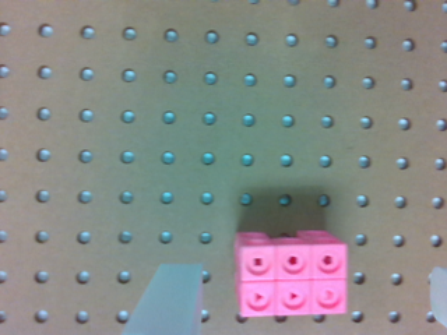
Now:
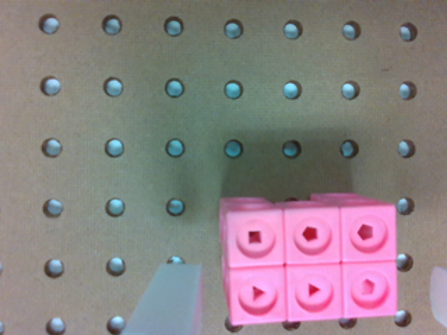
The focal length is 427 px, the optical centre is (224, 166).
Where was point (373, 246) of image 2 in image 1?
[332, 269]
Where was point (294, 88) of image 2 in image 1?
[288, 158]
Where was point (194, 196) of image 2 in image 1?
[219, 230]
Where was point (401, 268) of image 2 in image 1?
[358, 282]
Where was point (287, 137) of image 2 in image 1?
[282, 192]
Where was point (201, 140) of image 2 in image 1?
[224, 193]
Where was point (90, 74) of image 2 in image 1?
[152, 149]
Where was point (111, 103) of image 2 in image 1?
[165, 169]
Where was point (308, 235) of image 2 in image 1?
[291, 261]
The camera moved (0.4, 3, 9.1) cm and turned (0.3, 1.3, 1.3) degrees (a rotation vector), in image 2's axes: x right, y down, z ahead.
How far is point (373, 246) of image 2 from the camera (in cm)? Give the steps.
In image 1: (332, 269)
Lens distortion: small
Corrected for the turn = (332, 269) rotated by (-0.3, -1.3, -1.3) degrees = (324, 268)
Disparity in x = 324 - 373 = -49 px
Pixels from centre = 324 - 224 = 100 px
Depth = (focal length * move right - pixels from centre * move ahead) / disparity = (427 * 0.4 - 100 * 9.1) / (-49) = (170.8 - 910) / (-49) = -739.2 / (-49) = 15.1 cm
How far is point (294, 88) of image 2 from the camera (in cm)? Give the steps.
In image 1: (288, 158)
Lens distortion: small
Corrected for the turn = (288, 158) rotated by (-0.3, -1.3, -1.3) degrees = (278, 159)
Disparity in y = 159 - 88 = 71 px
Pixels from centre = 159 - 166 = -7 px
Depth = (focal length * move down - pixels from centre * move ahead) / disparity = (427 * 3 - (-7) * 9.1) / 71 = (1281 - (-63.7)) / 71 = 1344.7 / 71 = 18.9 cm
